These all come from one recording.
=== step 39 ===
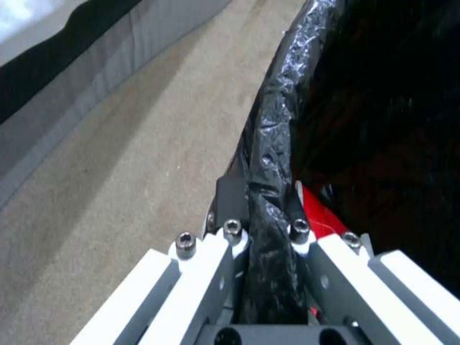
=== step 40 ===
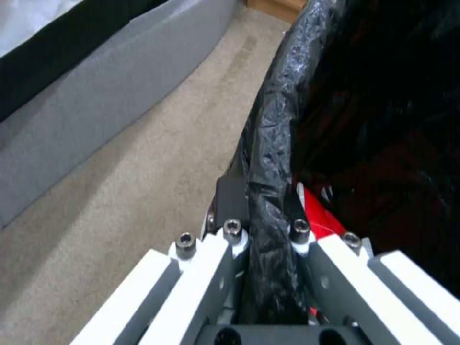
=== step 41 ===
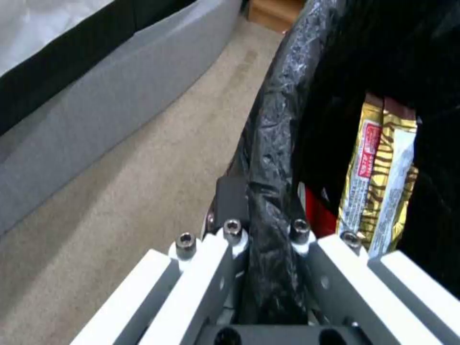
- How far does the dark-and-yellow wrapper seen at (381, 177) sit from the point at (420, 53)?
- distance from the point at (420, 53) to the dark-and-yellow wrapper seen at (381, 177) is roughly 2.8 inches
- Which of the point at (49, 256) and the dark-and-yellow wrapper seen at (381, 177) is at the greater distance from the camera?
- Between the dark-and-yellow wrapper seen at (381, 177) and the point at (49, 256), the one that lies farther from the camera is the point at (49, 256).
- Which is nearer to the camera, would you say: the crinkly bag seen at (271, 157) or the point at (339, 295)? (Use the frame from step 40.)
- Of the crinkly bag seen at (271, 157) and the point at (339, 295), the lower depth value goes to the point at (339, 295).
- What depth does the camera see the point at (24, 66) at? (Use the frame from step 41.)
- Measured from the camera, the point at (24, 66) is 12.9 inches away.
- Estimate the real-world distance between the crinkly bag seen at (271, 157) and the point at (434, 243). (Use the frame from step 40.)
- The 3D distance between the crinkly bag seen at (271, 157) and the point at (434, 243) comes to 7.8 inches.
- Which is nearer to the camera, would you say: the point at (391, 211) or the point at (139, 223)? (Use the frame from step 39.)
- When the point at (391, 211) and the point at (139, 223) are compared by distance to the camera, the closer is the point at (391, 211).
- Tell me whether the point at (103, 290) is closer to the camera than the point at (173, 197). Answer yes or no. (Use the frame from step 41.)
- Yes
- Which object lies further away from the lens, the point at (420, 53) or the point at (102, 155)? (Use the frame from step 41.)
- As for the point at (420, 53) and the point at (102, 155), the farther away is the point at (102, 155).
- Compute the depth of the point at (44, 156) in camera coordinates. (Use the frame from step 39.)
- The camera is separated from the point at (44, 156) by 20.7 inches.
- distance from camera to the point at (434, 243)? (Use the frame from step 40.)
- Along the camera's viewing axis, the point at (434, 243) is 8.1 inches out.
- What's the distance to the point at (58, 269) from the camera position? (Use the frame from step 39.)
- From the lens, the point at (58, 269) is about 17.1 inches away.
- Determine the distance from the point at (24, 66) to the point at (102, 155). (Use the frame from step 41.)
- distance from the point at (24, 66) to the point at (102, 155) is roughly 10.8 inches
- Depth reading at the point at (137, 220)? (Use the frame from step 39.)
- Along the camera's viewing axis, the point at (137, 220) is 19.9 inches out.
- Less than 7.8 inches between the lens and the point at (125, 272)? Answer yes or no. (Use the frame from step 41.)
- No
